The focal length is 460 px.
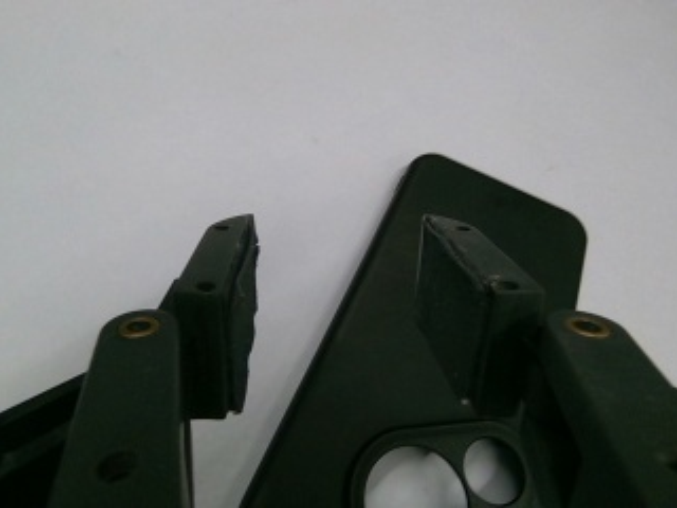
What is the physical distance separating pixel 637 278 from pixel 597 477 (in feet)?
0.564

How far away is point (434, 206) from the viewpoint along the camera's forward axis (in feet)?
0.611

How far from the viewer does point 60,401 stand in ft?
0.220

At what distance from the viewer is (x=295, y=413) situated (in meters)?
0.136

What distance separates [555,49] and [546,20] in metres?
0.029

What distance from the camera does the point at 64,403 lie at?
0.067 metres

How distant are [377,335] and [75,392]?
0.101 metres

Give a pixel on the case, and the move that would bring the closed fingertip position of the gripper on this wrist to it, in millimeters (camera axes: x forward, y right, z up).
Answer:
(371, 341), offset (41, 8, -27)

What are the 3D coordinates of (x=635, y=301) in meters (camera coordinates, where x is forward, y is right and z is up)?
(0.194, 0.121, -0.019)

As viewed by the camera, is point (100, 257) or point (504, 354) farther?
point (100, 257)

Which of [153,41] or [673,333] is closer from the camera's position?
[673,333]

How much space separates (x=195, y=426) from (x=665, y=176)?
0.246 m

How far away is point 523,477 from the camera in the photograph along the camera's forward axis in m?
0.142

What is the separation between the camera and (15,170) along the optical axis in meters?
0.168

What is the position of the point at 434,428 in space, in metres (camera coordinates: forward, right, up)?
(0.141, 0.029, -0.053)

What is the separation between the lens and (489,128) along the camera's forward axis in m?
0.232

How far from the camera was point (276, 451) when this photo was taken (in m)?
0.130
